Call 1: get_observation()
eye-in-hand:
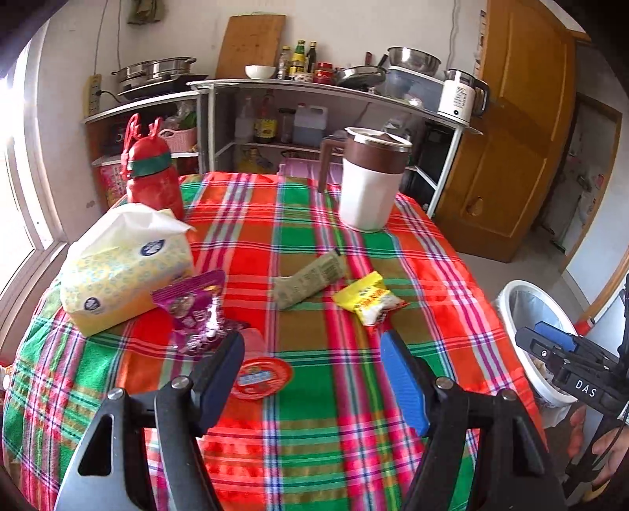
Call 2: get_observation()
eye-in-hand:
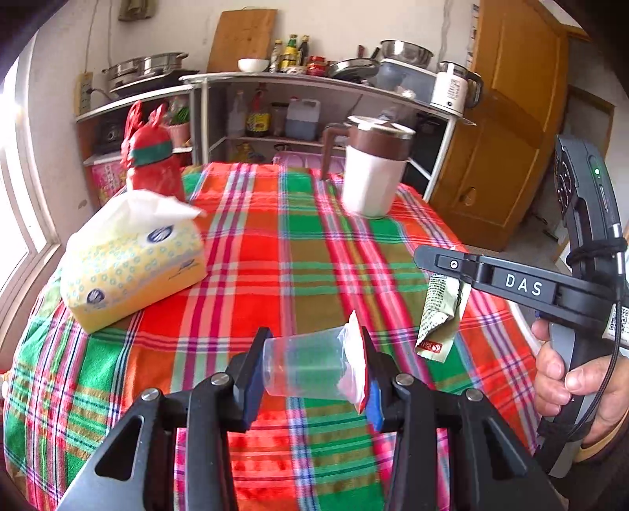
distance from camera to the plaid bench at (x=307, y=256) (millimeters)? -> From the lens, the plaid bench at (x=307, y=256) is about 254 millimeters away.
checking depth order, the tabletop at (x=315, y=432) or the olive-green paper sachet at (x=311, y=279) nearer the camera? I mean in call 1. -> In the depth comparison of the tabletop at (x=315, y=432) and the olive-green paper sachet at (x=311, y=279), the closer one is the tabletop.
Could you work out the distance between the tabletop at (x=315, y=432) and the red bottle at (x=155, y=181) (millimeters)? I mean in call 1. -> distance from the tabletop at (x=315, y=432) to the red bottle at (x=155, y=181) is roughly 311 millimeters
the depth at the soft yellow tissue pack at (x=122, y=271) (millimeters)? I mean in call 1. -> The distance between the lens and the soft yellow tissue pack at (x=122, y=271) is 153 millimeters.
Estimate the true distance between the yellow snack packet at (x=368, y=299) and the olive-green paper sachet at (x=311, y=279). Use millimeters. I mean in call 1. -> The estimated distance from the olive-green paper sachet at (x=311, y=279) to the yellow snack packet at (x=368, y=299) is 56 millimeters.
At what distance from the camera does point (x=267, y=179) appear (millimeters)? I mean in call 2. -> The depth of point (x=267, y=179) is 373 millimeters.
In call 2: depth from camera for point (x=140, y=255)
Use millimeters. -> From the lens, point (x=140, y=255) is about 151 millimeters away.
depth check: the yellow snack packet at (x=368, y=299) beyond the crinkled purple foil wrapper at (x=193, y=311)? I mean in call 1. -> yes
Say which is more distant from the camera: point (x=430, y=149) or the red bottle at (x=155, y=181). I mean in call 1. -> From the camera's viewpoint, the farther of point (x=430, y=149) and the red bottle at (x=155, y=181) is point (x=430, y=149).
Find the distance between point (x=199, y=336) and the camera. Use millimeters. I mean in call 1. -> Point (x=199, y=336) appears at a camera distance of 156 millimeters.
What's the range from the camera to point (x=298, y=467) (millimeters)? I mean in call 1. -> Looking through the camera, point (x=298, y=467) is about 119 millimeters away.
